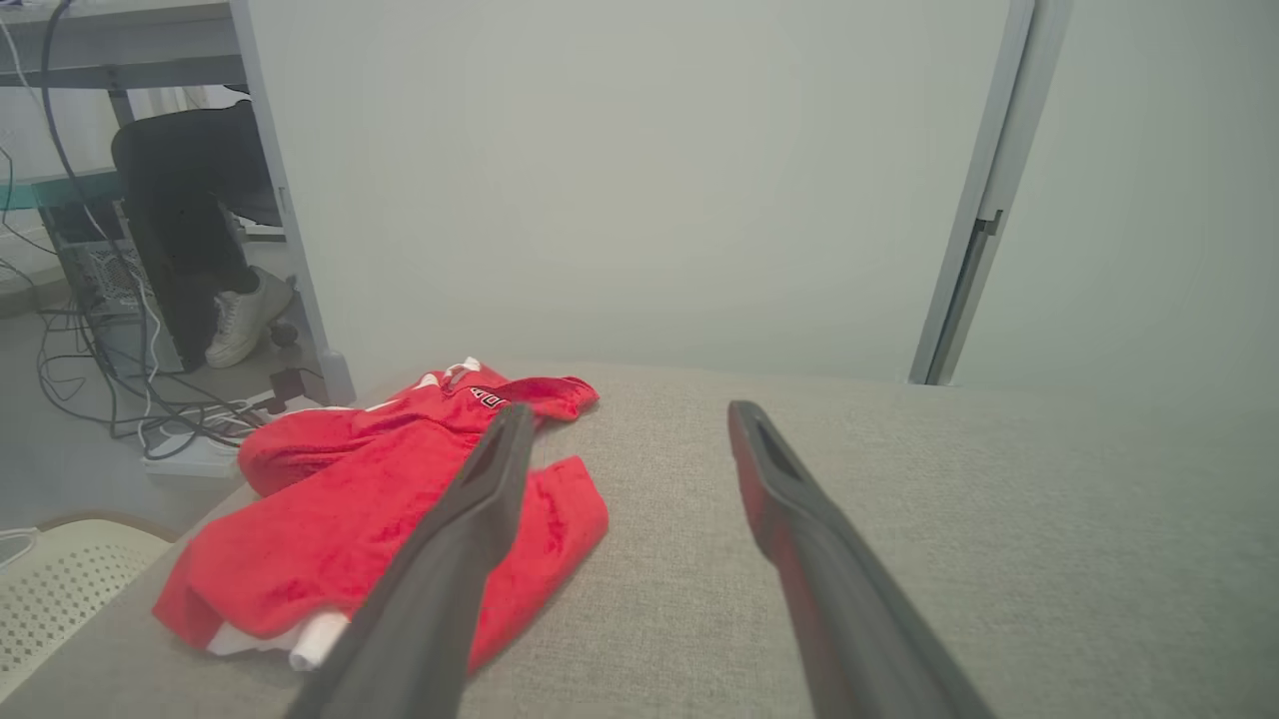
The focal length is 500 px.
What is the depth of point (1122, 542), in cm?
27.2
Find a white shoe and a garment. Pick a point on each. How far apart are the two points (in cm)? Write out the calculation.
White shoe: at (246, 311), depth ≈ 133.6 cm
Garment: at (348, 467), depth ≈ 29.6 cm
Offset across the image ≈ 90.9 cm
Depth offset = 133.6 − 29.6 = 104.0 cm
Total distance = √(offset across the image² + depth offset²) = √(90.9² + 104.0²) = 138.1 cm
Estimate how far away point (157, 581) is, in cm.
26.1
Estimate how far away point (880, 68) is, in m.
0.609
